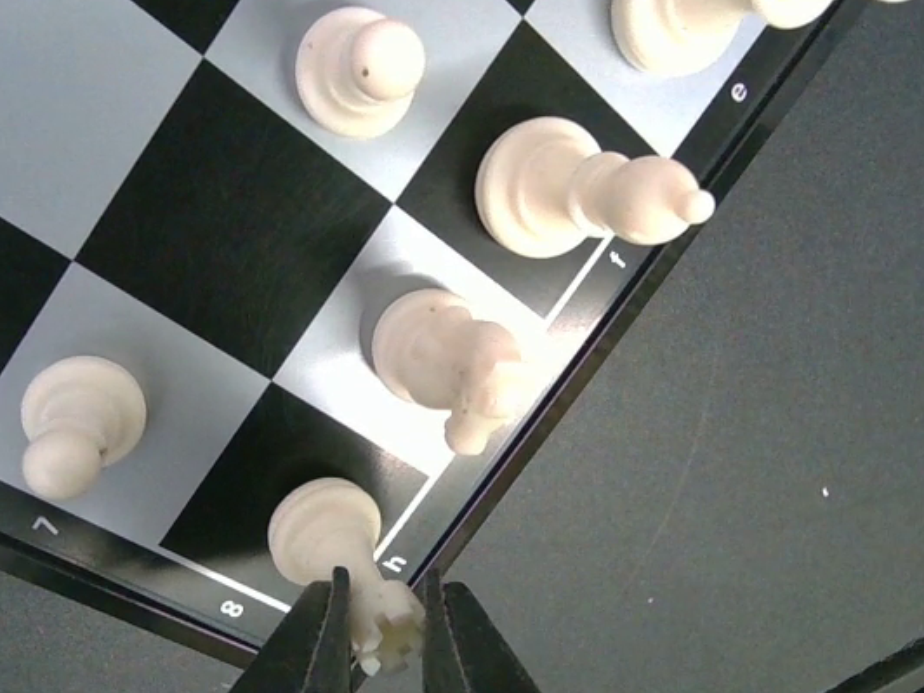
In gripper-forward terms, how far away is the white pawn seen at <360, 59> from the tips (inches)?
0.3 inches.

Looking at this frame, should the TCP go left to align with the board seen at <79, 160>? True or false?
True.

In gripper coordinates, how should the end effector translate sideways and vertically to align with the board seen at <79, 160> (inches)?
Left by 1.6 inches and up by 2.3 inches.

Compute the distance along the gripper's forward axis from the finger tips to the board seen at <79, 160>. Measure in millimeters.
18 millimeters.

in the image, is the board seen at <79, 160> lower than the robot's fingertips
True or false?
False.

